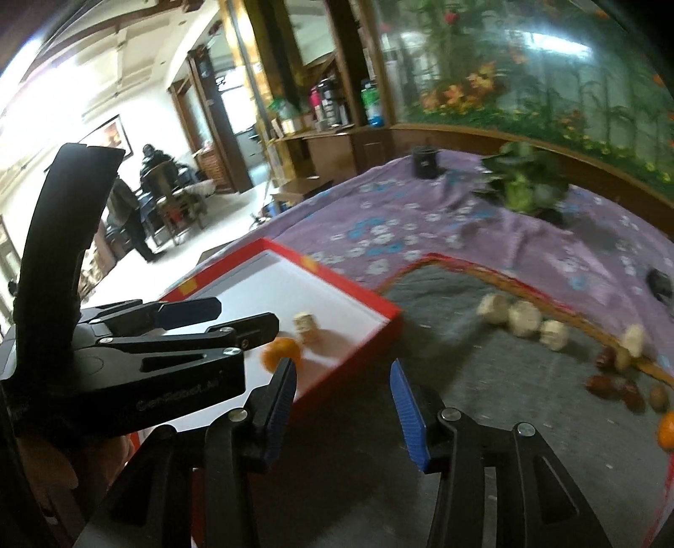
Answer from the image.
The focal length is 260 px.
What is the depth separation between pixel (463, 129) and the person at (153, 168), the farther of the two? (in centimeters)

104.8 cm.

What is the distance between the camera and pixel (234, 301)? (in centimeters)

30.5 cm.

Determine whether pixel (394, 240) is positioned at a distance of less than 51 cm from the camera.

Yes.

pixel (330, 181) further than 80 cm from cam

Yes.

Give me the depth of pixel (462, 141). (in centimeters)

102.0 cm.

